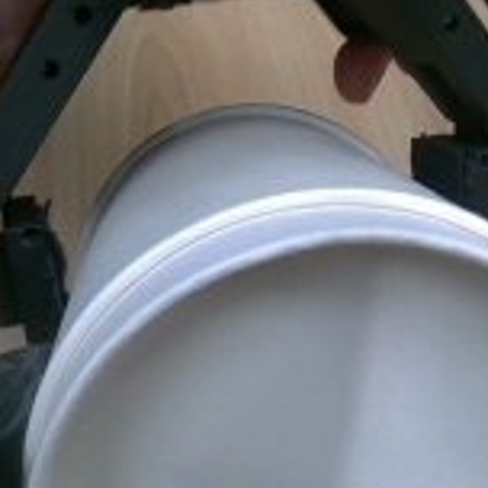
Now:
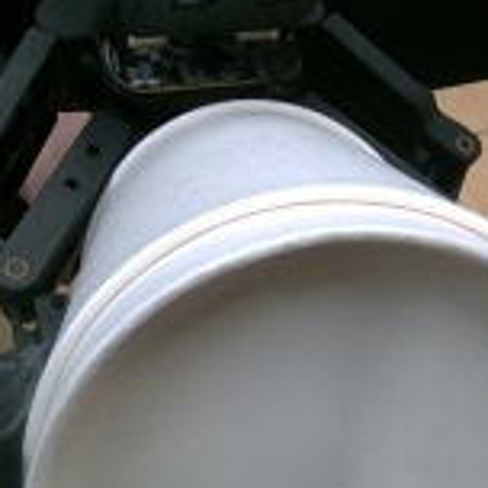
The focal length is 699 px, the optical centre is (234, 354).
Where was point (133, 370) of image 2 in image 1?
moved
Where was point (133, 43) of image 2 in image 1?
out of view
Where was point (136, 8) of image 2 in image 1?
out of view
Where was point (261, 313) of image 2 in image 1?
moved
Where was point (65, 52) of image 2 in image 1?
out of view
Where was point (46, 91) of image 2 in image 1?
out of view
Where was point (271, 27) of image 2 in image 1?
out of view
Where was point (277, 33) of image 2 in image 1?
out of view
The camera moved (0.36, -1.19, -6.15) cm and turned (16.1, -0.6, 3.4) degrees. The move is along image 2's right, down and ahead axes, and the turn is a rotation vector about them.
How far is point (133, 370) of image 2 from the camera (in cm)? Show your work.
Same point in image 1: it moved, so can't triangulate
Depth by eye ≈ 6.8 cm
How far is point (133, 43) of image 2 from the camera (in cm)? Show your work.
Same point in image 1: out of view, so can't triangulate
Depth by eye ≈ 16.2 cm
